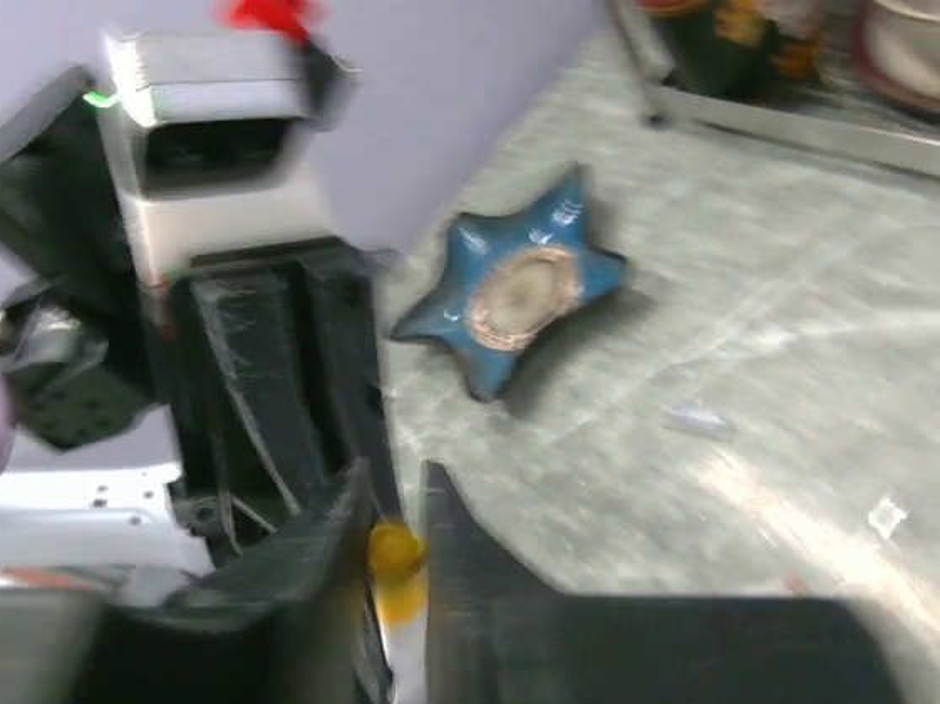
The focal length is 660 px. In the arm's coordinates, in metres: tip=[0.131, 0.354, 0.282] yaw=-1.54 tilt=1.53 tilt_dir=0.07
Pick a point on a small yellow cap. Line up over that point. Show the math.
Small yellow cap: at (397, 552)
Spot straight below the gripper: (761, 699)
Gap right in the image ≈ -0.002 m
Gap up in the image ≈ -0.014 m, after correcting for the viewing angle (in raw pixels, the point is above the landing spot)
Image right, in the arm's axes = (cos(yaw), sin(yaw)) = (cos(-1.54), sin(-1.54)) = (0.031, -1.000)
Image up, in the arm's axes = (-sin(yaw), cos(yaw)) = (1.000, 0.031)
Move = gap right × image right + gap up × image up = -0.002 × (0.031, -1.000) + (-0.014) × (1.000, 0.031) = (-0.014, 0.002) m
New position = tip + move = (0.131, 0.354) + (-0.014, 0.002) = (0.117, 0.356) m
Length of the move = √((-0.014)² + 0.002²) = 0.014 m
Lined up to begin with (within 0.02 m)? 0.014 < 0.02, so yes
